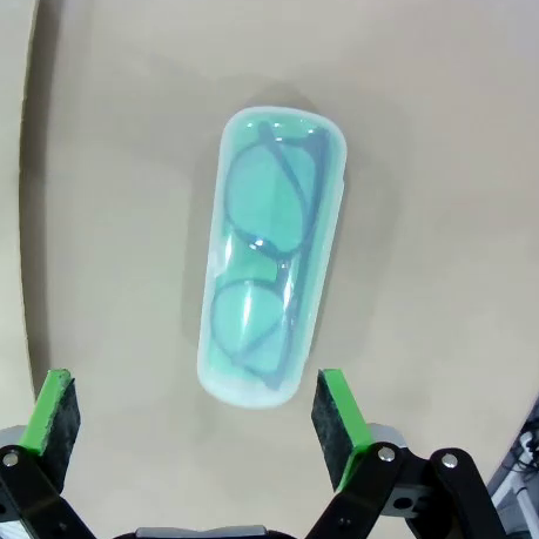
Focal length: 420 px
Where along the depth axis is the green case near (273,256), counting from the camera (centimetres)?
20.9cm.
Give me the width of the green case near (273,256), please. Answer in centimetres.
6.3cm.
